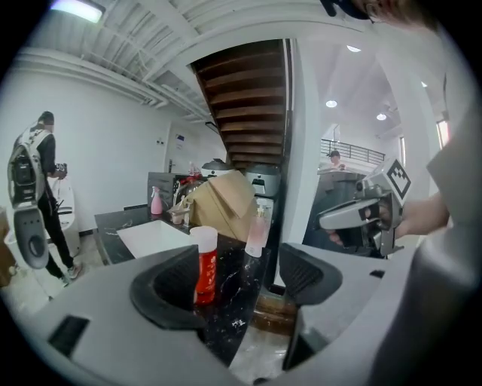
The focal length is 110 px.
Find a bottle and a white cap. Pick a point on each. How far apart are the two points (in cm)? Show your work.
Bottle: pixel (156, 206), depth ≈ 71.9 cm
White cap: pixel (205, 236), depth ≈ 20.7 cm
Offset across the image ≈ 54.4 cm
Depth offset = 71.9 − 20.7 = 51.2 cm
Total distance = √(offset across the image² + depth offset²) = √(54.4² + 51.2²) = 74.7 cm
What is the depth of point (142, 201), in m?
2.059
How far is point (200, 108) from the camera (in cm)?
226.2
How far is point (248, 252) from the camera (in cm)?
47.6
